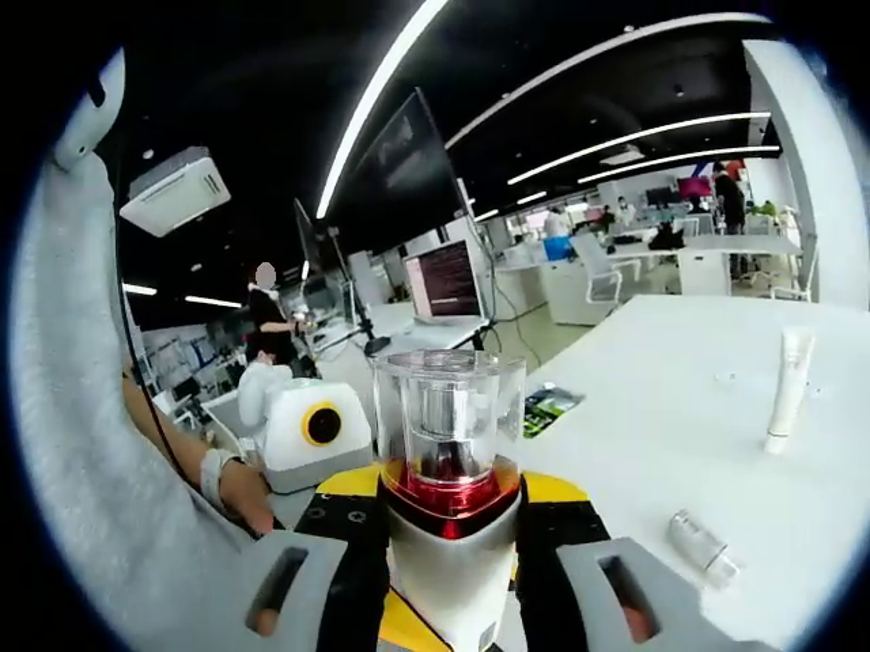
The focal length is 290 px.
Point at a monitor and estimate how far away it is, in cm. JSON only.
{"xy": [442, 281], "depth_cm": 87.0}
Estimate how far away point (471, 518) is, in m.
0.080
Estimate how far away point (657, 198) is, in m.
3.923
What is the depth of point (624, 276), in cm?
222.2
